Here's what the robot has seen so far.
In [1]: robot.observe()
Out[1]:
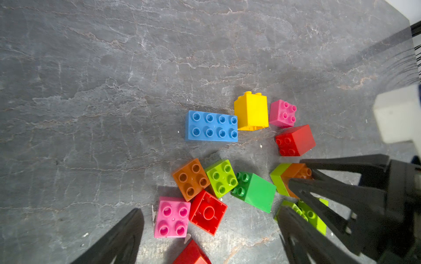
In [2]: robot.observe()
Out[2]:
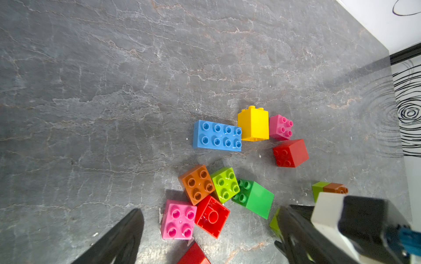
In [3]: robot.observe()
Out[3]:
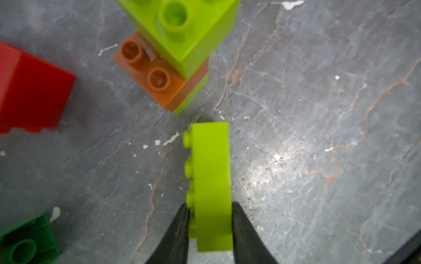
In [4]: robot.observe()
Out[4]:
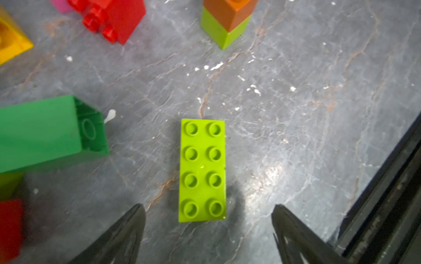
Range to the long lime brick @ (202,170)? 10.1 centimeters.
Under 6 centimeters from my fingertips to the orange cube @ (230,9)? No.
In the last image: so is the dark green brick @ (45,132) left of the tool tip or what Yes.
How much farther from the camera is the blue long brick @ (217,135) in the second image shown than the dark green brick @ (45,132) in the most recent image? 10.9 centimeters.
